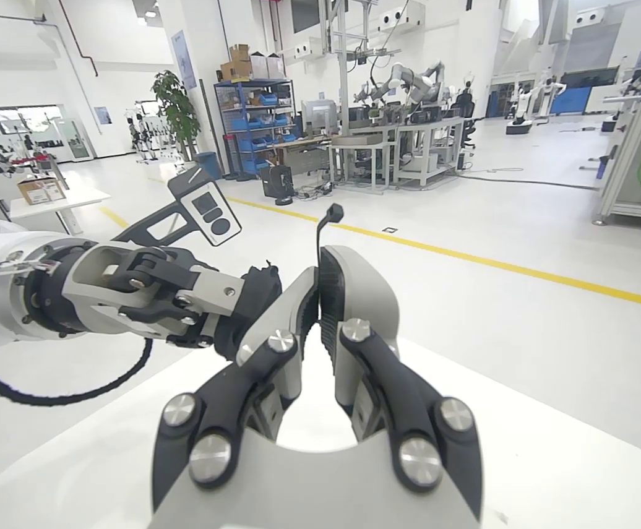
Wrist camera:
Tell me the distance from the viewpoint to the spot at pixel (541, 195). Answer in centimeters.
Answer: About 314.8 centimeters.
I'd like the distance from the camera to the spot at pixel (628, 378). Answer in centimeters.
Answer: About 115.6 centimeters from the camera.
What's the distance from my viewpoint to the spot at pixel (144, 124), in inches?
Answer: Somewhere near 250.5 inches.
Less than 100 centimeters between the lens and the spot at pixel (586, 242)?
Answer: no
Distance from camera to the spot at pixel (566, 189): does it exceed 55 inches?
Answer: yes
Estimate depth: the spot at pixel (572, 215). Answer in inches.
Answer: Maybe 103.4 inches.
